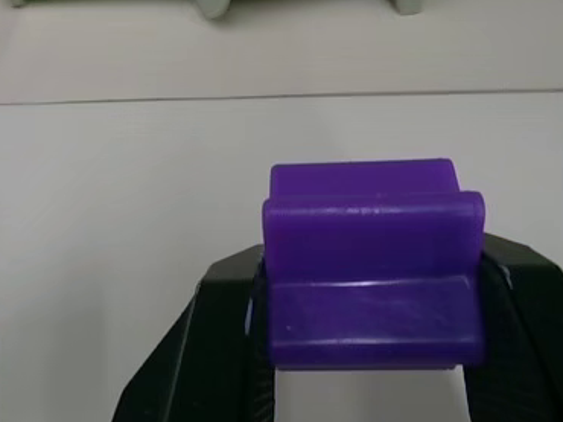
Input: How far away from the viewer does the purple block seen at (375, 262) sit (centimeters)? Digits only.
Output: 8.2
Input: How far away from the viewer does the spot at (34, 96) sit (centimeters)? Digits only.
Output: 20.1
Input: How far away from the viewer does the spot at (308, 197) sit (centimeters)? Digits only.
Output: 8.1
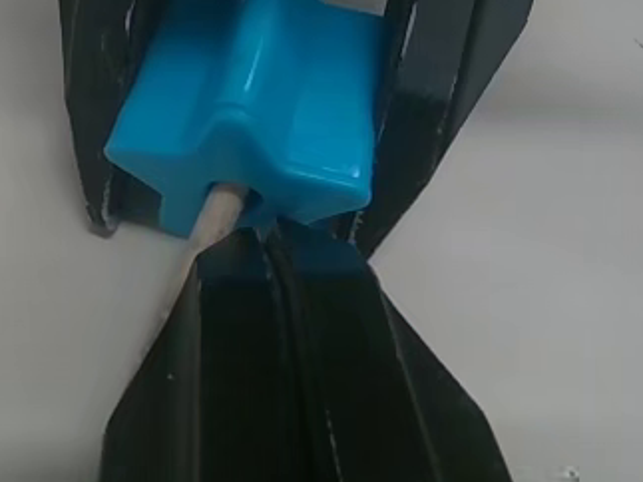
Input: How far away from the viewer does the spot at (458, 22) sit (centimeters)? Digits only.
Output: 9.7
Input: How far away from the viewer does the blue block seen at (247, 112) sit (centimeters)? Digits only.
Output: 8.7
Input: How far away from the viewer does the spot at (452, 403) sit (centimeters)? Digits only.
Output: 7.0
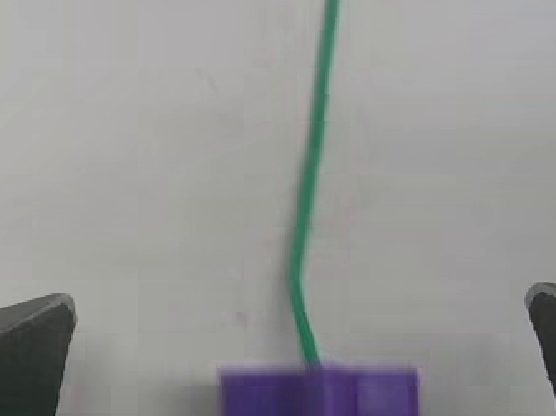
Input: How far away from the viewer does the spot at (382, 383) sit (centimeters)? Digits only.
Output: 9.3
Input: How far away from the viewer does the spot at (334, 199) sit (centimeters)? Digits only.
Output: 13.6
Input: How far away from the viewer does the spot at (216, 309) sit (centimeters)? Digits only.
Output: 12.8
